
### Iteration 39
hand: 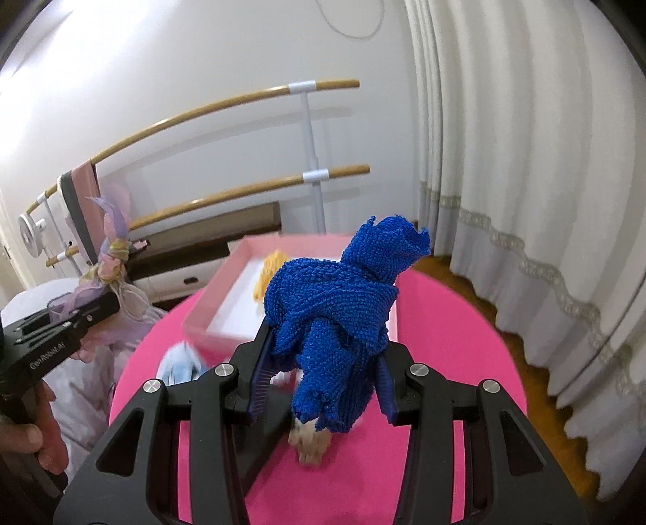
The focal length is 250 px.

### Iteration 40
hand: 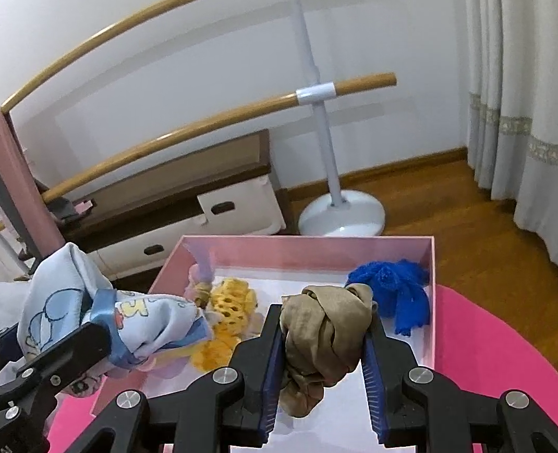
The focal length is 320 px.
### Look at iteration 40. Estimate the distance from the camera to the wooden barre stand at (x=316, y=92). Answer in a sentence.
The photo places the wooden barre stand at (x=316, y=92) at a depth of 1.10 m.

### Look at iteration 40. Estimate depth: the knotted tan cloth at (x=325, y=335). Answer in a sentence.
The camera is separated from the knotted tan cloth at (x=325, y=335) by 0.10 m.

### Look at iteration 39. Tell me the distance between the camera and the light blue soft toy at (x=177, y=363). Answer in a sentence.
The distance between the camera and the light blue soft toy at (x=177, y=363) comes out to 0.25 m.

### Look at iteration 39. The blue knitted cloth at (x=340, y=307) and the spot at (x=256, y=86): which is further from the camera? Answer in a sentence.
Comparing how far the blue knitted cloth at (x=340, y=307) and the spot at (x=256, y=86) are from the camera, the farther is the spot at (x=256, y=86).

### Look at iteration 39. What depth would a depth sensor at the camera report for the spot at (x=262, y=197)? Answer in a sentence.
As far as I can tell, the spot at (x=262, y=197) is 1.71 m from the camera.

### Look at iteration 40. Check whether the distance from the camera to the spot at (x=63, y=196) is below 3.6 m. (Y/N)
Y

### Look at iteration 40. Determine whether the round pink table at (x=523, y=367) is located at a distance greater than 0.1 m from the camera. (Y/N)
Y

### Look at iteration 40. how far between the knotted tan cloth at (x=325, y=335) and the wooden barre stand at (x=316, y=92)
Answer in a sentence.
The wooden barre stand at (x=316, y=92) lies at a distance from the knotted tan cloth at (x=325, y=335) of about 1.13 m.

